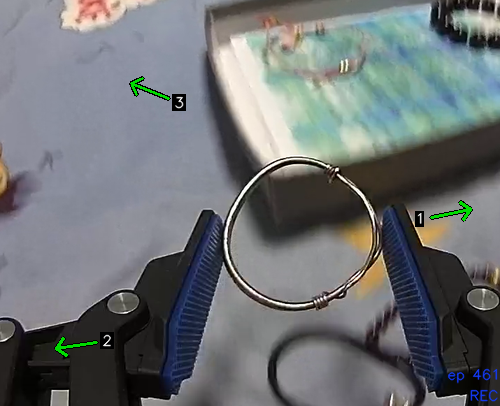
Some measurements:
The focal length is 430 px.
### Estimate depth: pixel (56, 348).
~3.1 inches

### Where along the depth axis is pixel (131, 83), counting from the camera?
~11.4 inches

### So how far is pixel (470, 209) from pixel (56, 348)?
~7.4 inches

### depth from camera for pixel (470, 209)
~7.6 inches

